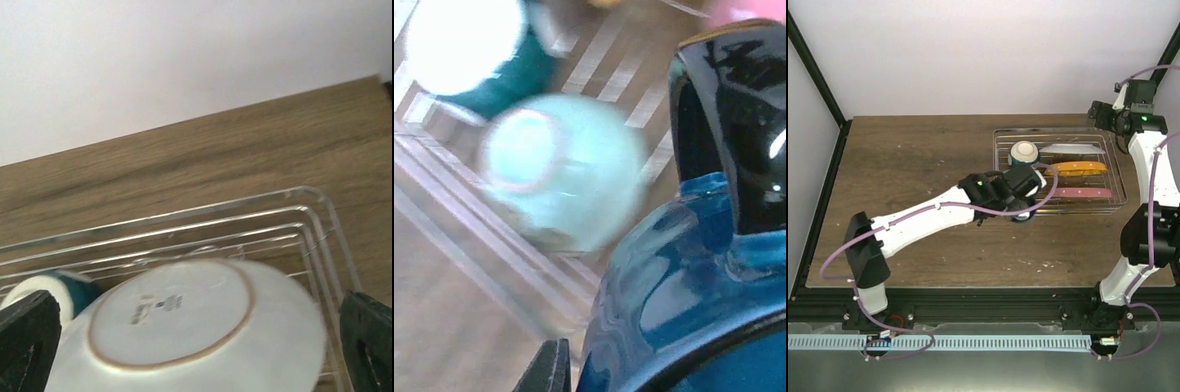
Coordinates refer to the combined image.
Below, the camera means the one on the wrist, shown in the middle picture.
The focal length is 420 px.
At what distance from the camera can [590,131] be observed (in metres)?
0.250

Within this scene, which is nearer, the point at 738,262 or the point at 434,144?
the point at 738,262

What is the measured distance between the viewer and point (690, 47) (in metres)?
0.077

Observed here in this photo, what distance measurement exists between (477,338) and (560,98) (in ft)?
0.701

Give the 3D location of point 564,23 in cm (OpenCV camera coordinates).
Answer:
(-2.3, -15.1, 36.9)

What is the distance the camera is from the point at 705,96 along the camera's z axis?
70 millimetres

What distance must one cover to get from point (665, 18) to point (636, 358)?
1.023 feet

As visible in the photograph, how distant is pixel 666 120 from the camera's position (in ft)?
1.036

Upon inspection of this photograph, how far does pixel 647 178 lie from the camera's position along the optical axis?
1.026 feet

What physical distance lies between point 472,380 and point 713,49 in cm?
34.5

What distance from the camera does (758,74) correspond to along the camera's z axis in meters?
0.065

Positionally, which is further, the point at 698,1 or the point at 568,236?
the point at 698,1

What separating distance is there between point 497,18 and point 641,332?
0.854ft

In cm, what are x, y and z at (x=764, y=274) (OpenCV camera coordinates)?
(2.9, 1.3, 7.0)

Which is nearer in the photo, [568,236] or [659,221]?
[659,221]

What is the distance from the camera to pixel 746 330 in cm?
6.3

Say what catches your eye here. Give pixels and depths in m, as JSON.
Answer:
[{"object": "dark blue mug", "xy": [755, 304], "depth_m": 0.065}, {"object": "upturned pale green bowl", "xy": [562, 172], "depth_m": 0.243}]

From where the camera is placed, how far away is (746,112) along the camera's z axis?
0.207 feet
